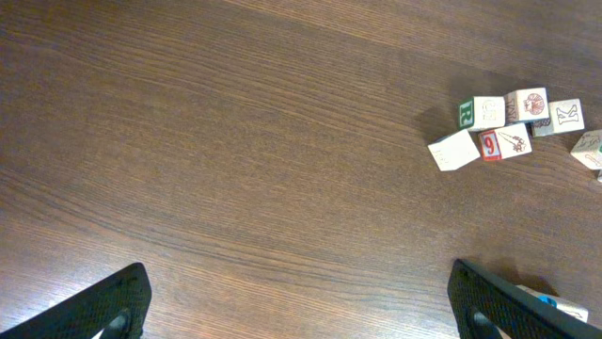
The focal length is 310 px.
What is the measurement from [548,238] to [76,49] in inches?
21.47

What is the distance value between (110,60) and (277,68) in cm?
17.8

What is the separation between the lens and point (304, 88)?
32.7cm

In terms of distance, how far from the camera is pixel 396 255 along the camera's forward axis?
32.0 centimetres

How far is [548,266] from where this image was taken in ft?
1.059

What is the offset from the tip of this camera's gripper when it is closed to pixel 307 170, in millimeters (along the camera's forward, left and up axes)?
(227, -6, 33)

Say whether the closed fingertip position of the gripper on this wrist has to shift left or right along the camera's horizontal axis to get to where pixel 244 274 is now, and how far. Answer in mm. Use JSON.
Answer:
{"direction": "left", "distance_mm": 59}

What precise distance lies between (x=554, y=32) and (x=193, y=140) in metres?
0.414

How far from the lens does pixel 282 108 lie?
0.325m

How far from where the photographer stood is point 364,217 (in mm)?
321

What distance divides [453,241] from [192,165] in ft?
0.943

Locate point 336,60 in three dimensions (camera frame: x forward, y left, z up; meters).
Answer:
(0.329, -0.037, 0.118)

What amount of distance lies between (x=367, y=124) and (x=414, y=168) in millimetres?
68

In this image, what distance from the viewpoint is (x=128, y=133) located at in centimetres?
32.0

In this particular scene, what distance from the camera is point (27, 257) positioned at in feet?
1.020

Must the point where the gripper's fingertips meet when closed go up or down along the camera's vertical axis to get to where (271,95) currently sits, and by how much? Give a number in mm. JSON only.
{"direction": "up", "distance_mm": 114}

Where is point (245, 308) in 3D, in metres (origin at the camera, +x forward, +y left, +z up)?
(0.313, 0.058, -0.142)

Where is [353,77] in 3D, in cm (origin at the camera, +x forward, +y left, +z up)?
(32.8, -5.5, 10.0)

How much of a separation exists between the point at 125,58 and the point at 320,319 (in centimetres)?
34.4

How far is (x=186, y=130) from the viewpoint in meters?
0.321

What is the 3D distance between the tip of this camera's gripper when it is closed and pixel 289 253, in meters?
0.228

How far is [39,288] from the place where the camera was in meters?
0.310
